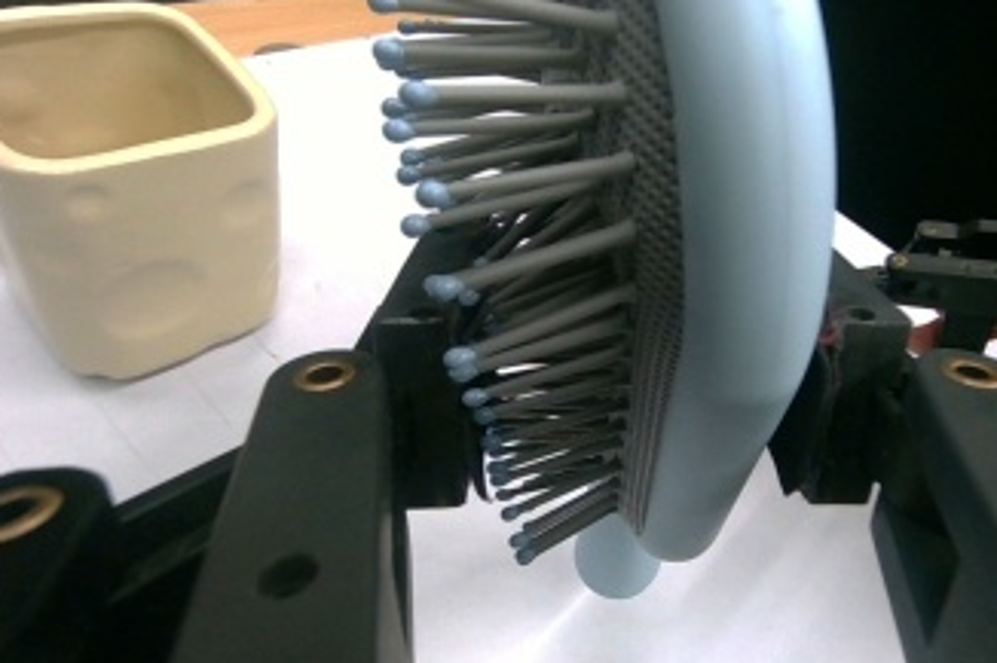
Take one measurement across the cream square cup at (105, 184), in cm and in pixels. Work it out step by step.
Actual size: about 12.9 cm
Endpoints: (105, 4), (105, 374)
Size in pixels = 374 - 4 = 370 px
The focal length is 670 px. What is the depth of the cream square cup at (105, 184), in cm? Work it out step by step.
Depth = focal length * actual size / size in pixels = 670 * 12.9 / 370 = 23.4 cm
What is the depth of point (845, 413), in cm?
8.7
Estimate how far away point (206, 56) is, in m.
0.235
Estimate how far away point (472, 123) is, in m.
0.081
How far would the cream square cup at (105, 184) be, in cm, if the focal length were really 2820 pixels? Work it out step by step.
Depth = focal length * actual size / size in pixels = 2820 * 12.9 / 370 = 98.3 cm
